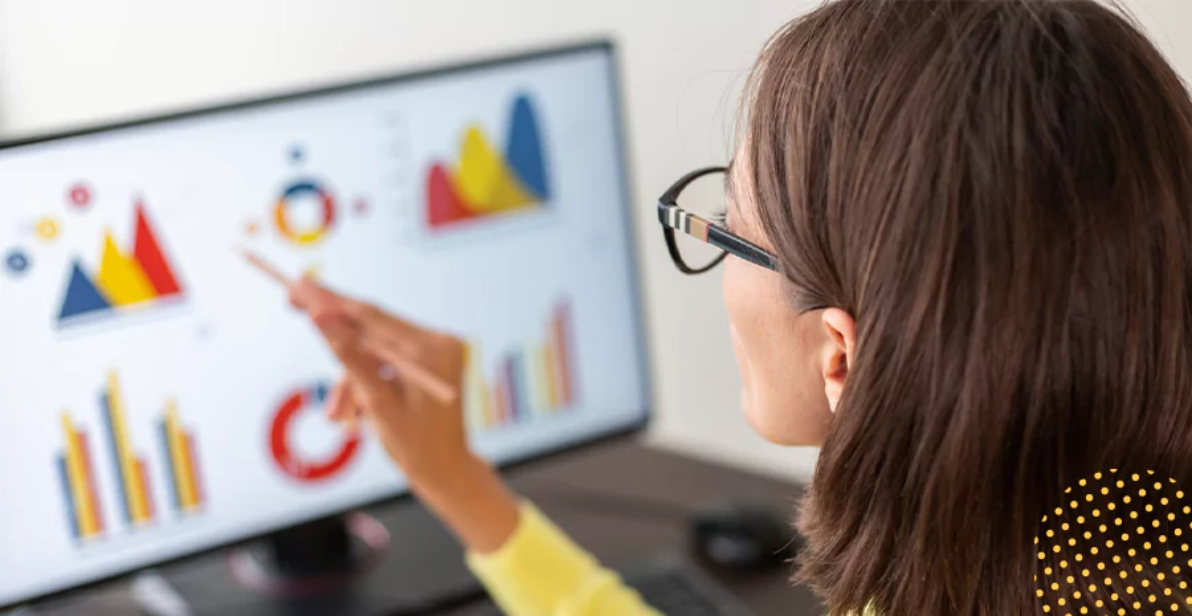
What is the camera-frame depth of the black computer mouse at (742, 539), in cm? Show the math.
Edges: (689, 538), (796, 538)
True size across the line of sight ≈ 8.0 cm
Size in the image = 796 − 689 = 107 px
Focal length ≈ 2560 px
Distance = focal length × true size / size in the image = 2560 × 8.0 / 107 = 191.4 cm
